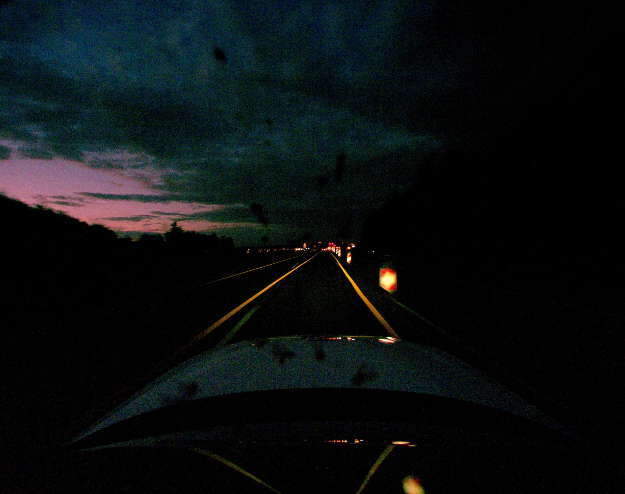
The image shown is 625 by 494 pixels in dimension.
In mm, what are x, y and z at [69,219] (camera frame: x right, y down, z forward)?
(-51686, -5333, 48890)

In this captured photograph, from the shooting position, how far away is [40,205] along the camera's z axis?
148ft

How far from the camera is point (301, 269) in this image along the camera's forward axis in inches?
634

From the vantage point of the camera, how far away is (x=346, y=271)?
46.9ft

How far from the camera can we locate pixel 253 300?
6.72 meters

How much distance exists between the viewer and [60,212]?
4661 cm

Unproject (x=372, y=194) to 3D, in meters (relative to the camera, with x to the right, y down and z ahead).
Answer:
(1.78, -1.63, 7.51)

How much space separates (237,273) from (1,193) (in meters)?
56.1

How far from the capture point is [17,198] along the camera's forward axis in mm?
40777

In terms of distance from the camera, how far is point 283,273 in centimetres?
1361

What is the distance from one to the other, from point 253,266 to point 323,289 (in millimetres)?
11685

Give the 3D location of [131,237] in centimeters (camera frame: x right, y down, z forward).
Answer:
(-3302, -139, 4163)

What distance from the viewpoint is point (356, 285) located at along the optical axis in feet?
29.8

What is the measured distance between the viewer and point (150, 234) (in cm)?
4656
